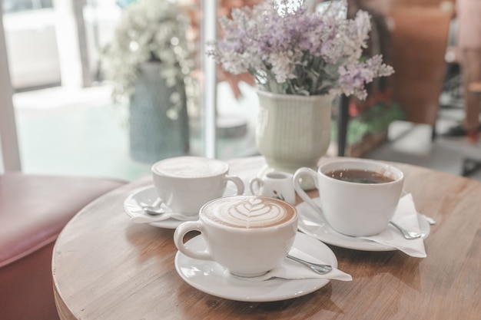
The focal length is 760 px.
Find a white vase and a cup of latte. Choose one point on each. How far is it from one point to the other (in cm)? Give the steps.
White vase: at (293, 131), depth ≈ 104.3 cm
Cup of latte: at (243, 233), depth ≈ 74.1 cm
Offset in the image plane ≈ 13.0 cm
Depth offset = 104.3 − 74.1 = 30.2 cm
Straight-line distance = √(offset in the image plane² + depth offset²) = √(13.0² + 30.2²) = 32.9 cm
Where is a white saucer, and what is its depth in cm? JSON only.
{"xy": [244, 288], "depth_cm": 76.2}
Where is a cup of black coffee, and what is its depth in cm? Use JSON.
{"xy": [355, 194], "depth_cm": 83.8}
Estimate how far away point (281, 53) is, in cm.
95.0
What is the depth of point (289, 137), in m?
1.04
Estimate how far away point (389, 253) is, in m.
0.86
